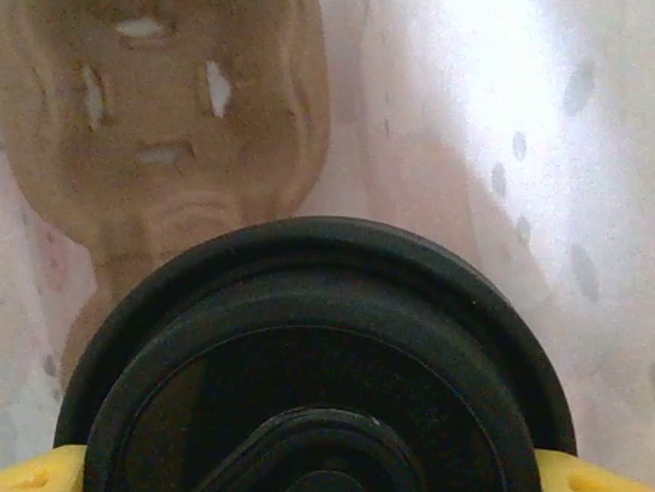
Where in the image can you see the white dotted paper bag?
(605, 117)

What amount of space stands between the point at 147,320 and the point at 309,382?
0.028m

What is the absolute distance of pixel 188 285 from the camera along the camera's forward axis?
0.304 feet

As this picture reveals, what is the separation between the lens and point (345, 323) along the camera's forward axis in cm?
8.1

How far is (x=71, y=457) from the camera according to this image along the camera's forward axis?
86 millimetres

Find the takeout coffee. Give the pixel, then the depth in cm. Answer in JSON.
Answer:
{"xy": [310, 435], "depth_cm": 8.1}

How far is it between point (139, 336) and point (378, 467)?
4.2 centimetres

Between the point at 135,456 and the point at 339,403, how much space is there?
0.030m

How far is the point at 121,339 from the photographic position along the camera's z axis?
3.64 inches

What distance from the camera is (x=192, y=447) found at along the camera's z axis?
8.4 cm

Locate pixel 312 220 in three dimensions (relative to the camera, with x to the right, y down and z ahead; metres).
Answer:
(-0.002, -0.004, 0.093)

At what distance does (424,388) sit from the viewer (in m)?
0.082

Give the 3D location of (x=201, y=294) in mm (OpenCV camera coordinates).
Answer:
(-19, 7, 91)

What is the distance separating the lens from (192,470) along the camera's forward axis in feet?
0.276

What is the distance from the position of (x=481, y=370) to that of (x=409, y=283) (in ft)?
0.062

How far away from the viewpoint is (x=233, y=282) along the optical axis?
0.296 feet

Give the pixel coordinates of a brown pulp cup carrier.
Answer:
(152,87)
